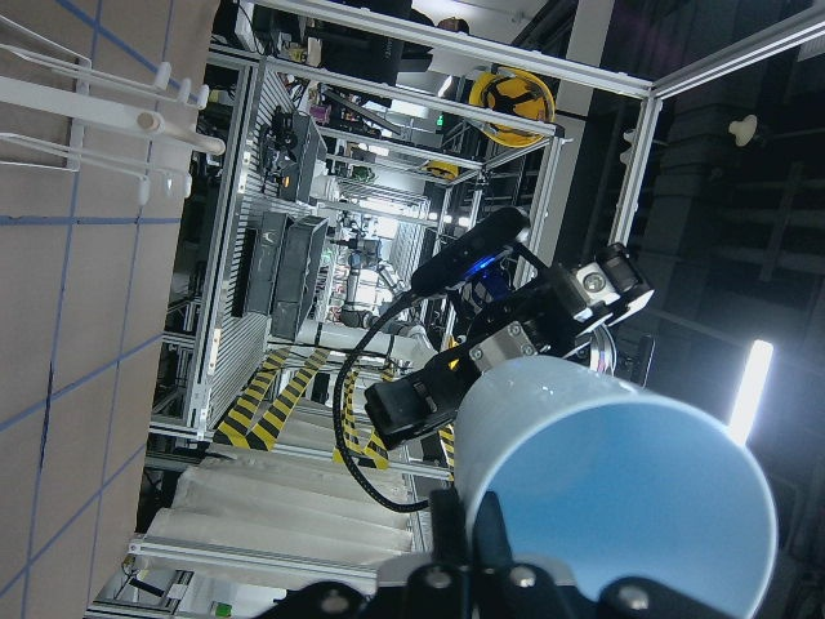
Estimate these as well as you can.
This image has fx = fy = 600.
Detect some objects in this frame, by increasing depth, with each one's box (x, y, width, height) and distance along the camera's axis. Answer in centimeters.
gray plastic crate: [245, 211, 45, 104]; 195.9 cm
gray plastic crate: [271, 215, 58, 125]; 201.6 cm

